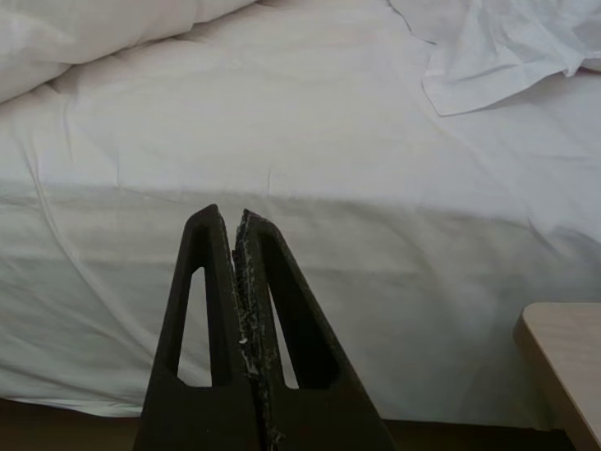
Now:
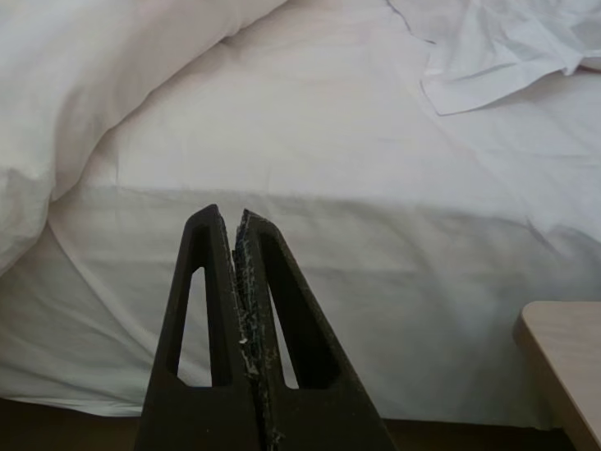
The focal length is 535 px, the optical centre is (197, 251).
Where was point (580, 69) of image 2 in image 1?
[581, 70]
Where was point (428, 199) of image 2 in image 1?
[429, 200]
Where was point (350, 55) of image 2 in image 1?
[351, 55]
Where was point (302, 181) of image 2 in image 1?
[303, 181]
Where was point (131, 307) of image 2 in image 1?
[131, 307]
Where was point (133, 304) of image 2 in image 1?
[133, 304]
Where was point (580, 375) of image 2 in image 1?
[581, 377]
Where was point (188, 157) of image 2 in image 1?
[188, 157]
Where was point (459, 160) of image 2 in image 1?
[460, 161]
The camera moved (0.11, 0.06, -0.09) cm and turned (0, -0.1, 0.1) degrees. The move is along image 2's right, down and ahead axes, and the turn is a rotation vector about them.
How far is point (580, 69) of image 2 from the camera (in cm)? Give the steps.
Same point in image 1: (581, 70)
Lens distortion: small
Corrected for the turn = (581, 70) rotated by (0, 0.1, -0.1) degrees = (582, 69)
Disparity in x = 582 - 580 = 2 px, too small to triangulate
Estimated depth ≈ 45.0 cm
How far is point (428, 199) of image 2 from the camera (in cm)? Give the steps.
Same point in image 1: (429, 200)
Lens distortion: small
Corrected for the turn = (429, 200) rotated by (0, 0.1, -0.1) degrees = (430, 200)
Disparity in x = 430 - 428 = 2 px, too small to triangulate
Estimated depth ≈ 37.0 cm
